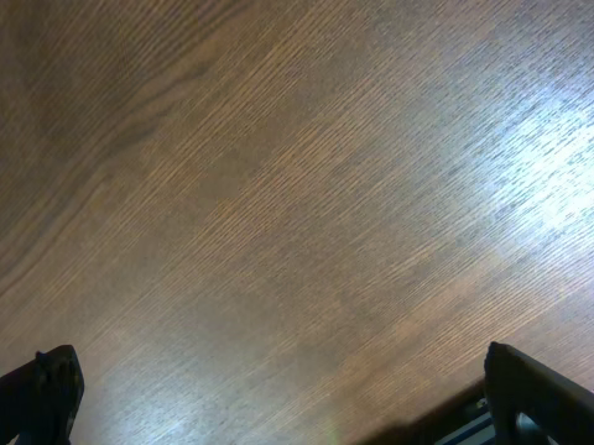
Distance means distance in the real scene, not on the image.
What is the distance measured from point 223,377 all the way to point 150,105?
219 mm

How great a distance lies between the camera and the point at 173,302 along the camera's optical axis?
0.299 m

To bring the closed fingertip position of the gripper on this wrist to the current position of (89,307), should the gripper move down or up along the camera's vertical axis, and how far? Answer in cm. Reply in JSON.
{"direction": "down", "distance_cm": 3.1}

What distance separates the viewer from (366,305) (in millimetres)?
301

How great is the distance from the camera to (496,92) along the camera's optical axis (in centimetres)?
24.5

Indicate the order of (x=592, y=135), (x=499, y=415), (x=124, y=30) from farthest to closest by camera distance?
(x=592, y=135) > (x=124, y=30) > (x=499, y=415)

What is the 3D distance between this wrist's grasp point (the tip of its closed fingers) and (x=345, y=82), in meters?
0.192

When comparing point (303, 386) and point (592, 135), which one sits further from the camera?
point (303, 386)

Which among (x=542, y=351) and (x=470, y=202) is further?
(x=542, y=351)

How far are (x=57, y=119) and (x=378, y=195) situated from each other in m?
0.213

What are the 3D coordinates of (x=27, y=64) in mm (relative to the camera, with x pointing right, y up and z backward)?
(-165, 97, -235)

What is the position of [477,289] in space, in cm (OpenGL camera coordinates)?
(12.9, -4.9, -29.7)

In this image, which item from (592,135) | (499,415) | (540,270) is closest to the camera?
(499,415)

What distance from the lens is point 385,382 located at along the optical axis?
0.329 metres

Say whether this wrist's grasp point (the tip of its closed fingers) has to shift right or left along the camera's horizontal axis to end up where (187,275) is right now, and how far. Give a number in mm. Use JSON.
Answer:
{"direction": "left", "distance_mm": 75}

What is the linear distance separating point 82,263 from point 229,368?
0.462 feet

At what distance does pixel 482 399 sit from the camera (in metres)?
0.330

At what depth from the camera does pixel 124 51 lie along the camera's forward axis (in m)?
0.233

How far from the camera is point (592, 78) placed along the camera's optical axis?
0.797ft

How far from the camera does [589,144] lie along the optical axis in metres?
0.257

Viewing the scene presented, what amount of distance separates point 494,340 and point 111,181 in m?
0.303

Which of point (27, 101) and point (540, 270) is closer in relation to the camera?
point (27, 101)

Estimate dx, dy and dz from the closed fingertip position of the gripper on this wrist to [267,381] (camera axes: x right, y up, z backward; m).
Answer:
(-0.018, -0.096, -0.234)

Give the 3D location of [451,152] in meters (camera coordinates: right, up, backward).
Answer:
(0.097, 0.044, -0.259)

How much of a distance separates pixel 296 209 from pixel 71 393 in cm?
19.7

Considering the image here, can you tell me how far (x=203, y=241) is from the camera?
28.0 centimetres

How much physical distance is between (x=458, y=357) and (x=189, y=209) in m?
0.235
